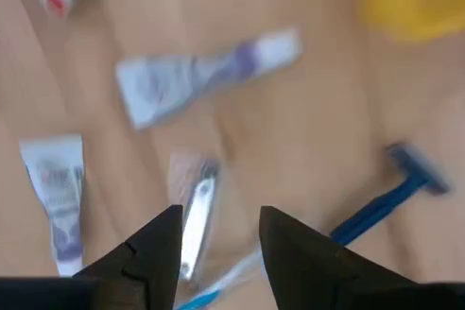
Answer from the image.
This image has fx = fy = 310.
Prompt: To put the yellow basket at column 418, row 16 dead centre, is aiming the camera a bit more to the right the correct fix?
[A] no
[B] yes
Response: [B] yes

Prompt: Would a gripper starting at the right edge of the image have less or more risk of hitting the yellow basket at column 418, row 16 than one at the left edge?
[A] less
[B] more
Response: [B] more

